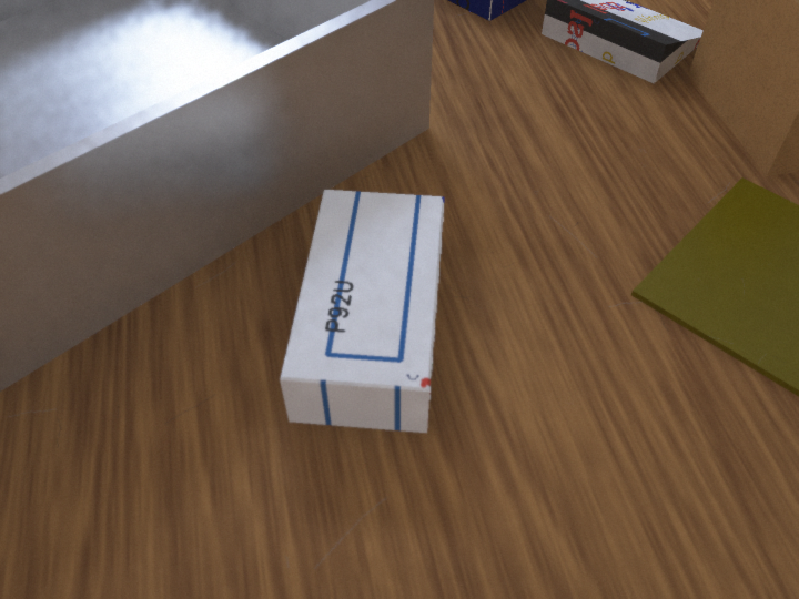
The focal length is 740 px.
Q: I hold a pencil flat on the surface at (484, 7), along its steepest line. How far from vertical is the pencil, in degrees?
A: 0
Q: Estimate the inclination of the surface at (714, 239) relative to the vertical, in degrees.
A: 90
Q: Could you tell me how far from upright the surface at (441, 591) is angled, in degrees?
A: 90
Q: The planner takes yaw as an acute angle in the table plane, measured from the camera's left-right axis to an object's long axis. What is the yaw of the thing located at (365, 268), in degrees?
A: 85
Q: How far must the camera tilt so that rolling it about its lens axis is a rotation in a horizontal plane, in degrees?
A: 40
